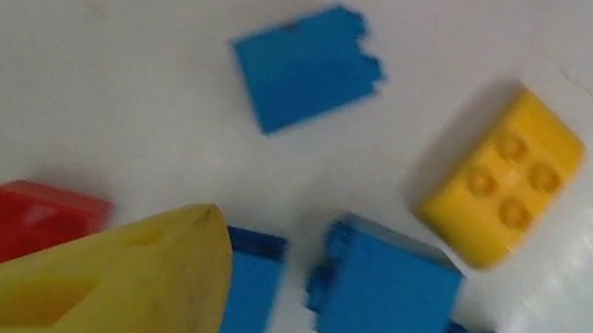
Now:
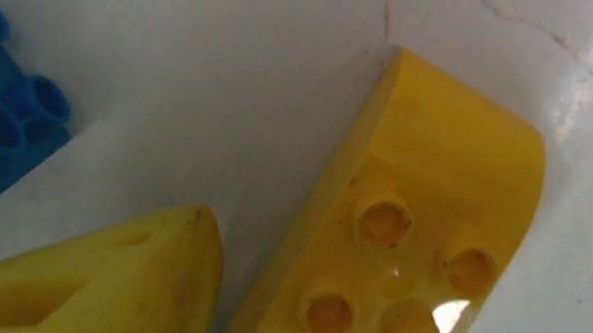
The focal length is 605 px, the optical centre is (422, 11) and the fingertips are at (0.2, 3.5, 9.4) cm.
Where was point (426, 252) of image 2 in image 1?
[530, 168]
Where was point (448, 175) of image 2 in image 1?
[544, 137]
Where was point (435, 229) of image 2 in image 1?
[535, 158]
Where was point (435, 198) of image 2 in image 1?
[537, 145]
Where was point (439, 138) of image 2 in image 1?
[541, 121]
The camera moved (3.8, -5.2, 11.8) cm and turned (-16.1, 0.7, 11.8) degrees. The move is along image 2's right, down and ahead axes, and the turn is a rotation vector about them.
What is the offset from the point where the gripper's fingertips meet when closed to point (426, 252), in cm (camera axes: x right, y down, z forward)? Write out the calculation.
Same point in image 1: (530, 168)
Lens distortion: small
With the camera's turn undone = (530, 168) rotated by (16.1, -0.7, -11.8) degrees = (531, -28)
Shift in y = -28 - 252 = -280 px
Pixels from centre = -28 - 11 = -39 px
Depth = (focal length * move down - pixels from centre * move ahead) / shift = (605 * (-5.2) - (-39) * 11.8) / (-280) = (-3146 - (-460.2)) / (-280) = -2685.8 / (-280) = 9.6 cm
Right of the camera = (x - centre x) * depth / focal length = (426 - 422) * 9.6 / 605 = 0.1 cm
Down from the camera = (y - centre y) * depth / focal length = (252 - 11) * 9.6 / 605 = 3.8 cm
Offset = (right, down, depth) - fingertips = (0.1, 3.8, 9.6) - (0.2, 3.5, 9.4) = (-0.1, 0.3, 0.2) cm
Would the fingertips close on that exact spot? yes
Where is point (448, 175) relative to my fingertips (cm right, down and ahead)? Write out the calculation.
Same point in image 1: (544, 137)
Lens distortion: small
With the camera's turn undone = (544, 137) rotated by (16.1, -0.7, -11.8) degrees = (540, -60)
Shift in y = -60 - 175 = -235 px
Pixels from centre = -60 - 11 = -71 px
Depth = (focal length * move down - pixels from centre * move ahead) / shift = (605 * (-5.2) - (-71) * 11.8) / (-235) = (-3146 - (-837.8)) / (-235) = -2308.2 / (-235) = 9.8 cm
Right of the camera = (x - centre x) * depth / focal length = (448 - 422) * 9.8 / 605 = 0.4 cm
Down from the camera = (y - centre y) * depth / focal length = (175 - 11) * 9.8 / 605 = 2.7 cm
Offset = (right, down, depth) - fingertips = (0.4, 2.7, 9.8) - (0.2, 3.5, 9.4) = (0.2, -0.8, 0.4) cm
Would the fingertips close on that exact spot? maybe
